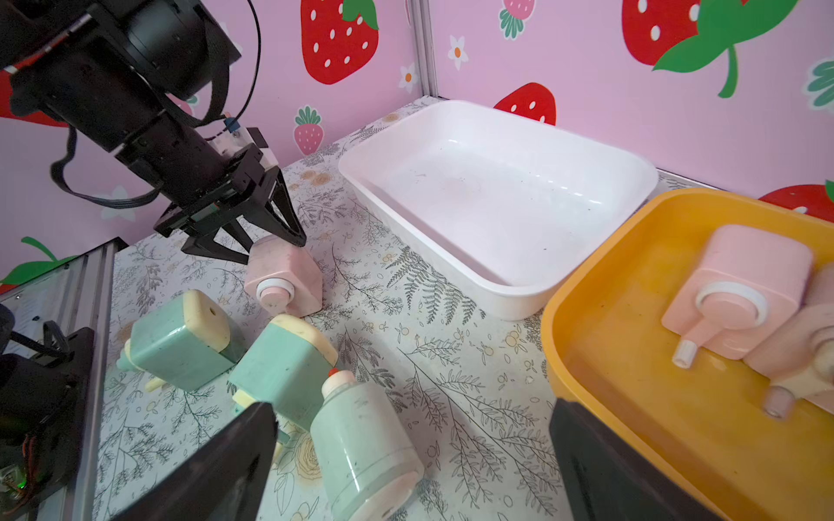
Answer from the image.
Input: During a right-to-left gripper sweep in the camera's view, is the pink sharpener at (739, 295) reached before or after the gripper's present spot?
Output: before
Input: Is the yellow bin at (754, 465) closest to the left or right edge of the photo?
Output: right
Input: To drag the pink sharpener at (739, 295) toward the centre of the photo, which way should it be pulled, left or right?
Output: left
